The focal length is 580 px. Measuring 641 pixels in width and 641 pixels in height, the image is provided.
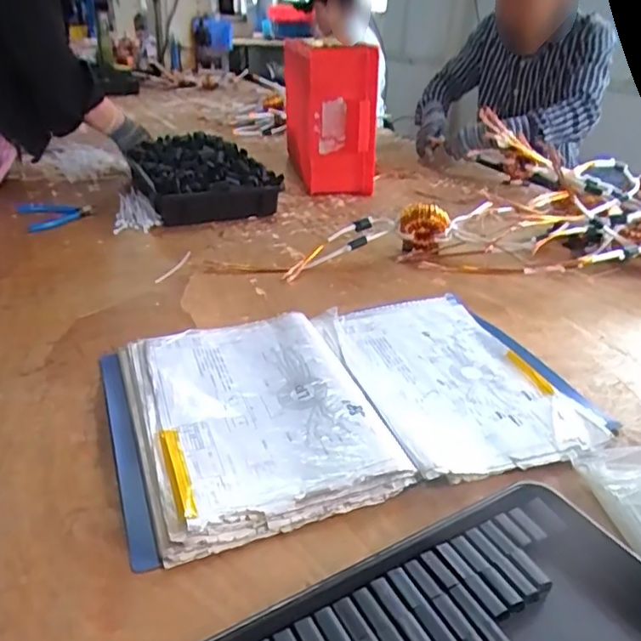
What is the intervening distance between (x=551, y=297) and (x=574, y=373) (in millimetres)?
209

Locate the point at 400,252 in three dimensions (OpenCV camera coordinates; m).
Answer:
(0.138, -0.116, 0.995)

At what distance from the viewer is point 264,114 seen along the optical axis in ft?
5.97

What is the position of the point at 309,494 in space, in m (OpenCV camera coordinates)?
(-0.009, 0.142, 0.473)

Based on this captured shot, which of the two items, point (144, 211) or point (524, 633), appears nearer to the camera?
point (524, 633)

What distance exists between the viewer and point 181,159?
116.7 centimetres

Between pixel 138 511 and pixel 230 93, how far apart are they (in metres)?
2.25

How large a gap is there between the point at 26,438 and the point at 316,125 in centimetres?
84.5

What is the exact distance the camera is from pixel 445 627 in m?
0.38

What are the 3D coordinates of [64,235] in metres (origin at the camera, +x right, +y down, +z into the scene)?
(-0.443, -0.146, 1.001)

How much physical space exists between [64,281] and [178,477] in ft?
1.59

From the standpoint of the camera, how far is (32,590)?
0.41 meters

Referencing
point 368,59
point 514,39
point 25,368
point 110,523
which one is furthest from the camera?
point 514,39

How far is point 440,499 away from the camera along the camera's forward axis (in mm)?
504

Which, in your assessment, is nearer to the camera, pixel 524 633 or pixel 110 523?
pixel 524 633

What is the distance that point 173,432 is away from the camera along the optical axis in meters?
0.54

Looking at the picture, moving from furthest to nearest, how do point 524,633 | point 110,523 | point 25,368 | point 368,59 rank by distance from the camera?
point 368,59 → point 25,368 → point 110,523 → point 524,633

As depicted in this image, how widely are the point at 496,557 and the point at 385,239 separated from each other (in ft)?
2.06

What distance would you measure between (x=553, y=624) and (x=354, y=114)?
97.2 cm

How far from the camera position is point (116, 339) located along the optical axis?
2.294 feet

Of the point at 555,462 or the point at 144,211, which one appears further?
the point at 144,211

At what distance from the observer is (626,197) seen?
3.334ft

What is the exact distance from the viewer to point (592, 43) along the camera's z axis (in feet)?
4.46
